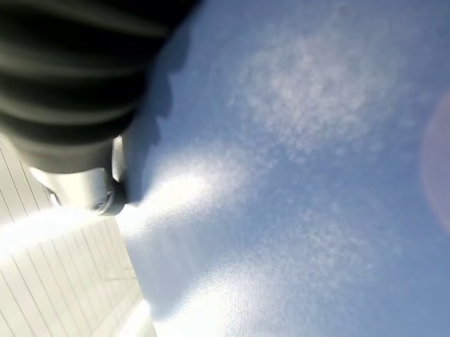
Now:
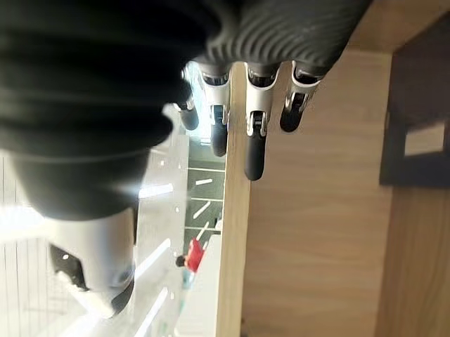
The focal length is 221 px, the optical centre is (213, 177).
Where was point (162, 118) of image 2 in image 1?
on the gripper
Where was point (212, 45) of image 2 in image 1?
moved
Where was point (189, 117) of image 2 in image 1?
moved
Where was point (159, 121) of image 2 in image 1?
on the gripper
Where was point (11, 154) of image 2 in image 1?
moved
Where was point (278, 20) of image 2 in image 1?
moved
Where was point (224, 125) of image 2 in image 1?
moved
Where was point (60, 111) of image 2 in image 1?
on the gripper
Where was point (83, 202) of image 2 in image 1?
on the gripper
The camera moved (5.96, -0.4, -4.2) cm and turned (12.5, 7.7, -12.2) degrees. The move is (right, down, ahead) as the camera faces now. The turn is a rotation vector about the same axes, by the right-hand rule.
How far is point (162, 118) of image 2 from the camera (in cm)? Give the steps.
Match in image 1: it moves with the camera, so can't triangulate
Estimated depth ≈ 6.6 cm
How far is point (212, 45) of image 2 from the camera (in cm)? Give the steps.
Match in image 1: it moved, so can't triangulate
Estimated depth ≈ 6.4 cm
